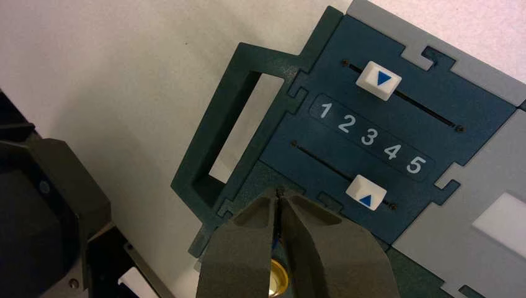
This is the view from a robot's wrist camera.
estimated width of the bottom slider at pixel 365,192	19 mm.
